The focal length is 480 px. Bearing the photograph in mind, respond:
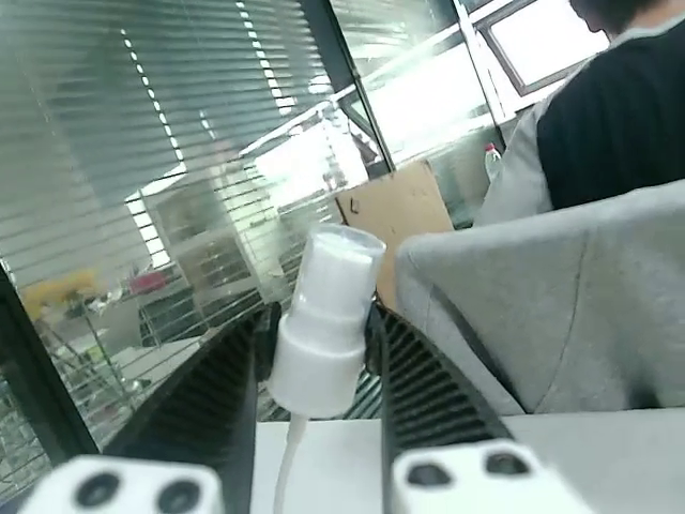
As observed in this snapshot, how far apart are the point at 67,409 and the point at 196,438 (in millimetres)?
652

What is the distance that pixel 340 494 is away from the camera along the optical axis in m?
0.490

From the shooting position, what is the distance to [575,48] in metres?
1.904

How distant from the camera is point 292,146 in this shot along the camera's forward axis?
3.689ft

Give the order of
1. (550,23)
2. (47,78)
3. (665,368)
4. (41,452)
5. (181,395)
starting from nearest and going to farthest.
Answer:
(181,395)
(665,368)
(41,452)
(47,78)
(550,23)

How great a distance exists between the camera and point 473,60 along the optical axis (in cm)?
188.7

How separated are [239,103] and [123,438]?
1.052 metres

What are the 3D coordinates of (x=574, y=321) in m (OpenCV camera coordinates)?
(0.183, 0.053, 0.401)

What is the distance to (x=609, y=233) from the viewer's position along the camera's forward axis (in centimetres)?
35.7

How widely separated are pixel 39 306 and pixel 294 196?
1.805ft

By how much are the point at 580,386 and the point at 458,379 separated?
37.4cm

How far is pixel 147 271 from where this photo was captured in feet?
2.601

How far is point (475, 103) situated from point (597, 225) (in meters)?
1.592

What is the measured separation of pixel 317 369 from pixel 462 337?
0.393 meters

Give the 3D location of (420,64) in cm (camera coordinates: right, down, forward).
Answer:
(22.5, -64.9, 163.2)

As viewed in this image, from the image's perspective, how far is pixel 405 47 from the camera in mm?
1592

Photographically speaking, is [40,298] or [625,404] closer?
[625,404]

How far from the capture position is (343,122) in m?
1.271

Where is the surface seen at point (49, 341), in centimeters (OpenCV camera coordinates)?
(-41.7, 11.5, 66.5)

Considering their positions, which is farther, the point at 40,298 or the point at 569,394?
the point at 40,298

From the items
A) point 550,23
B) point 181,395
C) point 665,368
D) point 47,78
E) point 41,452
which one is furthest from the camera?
point 550,23

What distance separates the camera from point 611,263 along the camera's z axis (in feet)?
1.192

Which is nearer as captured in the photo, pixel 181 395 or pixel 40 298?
pixel 181 395
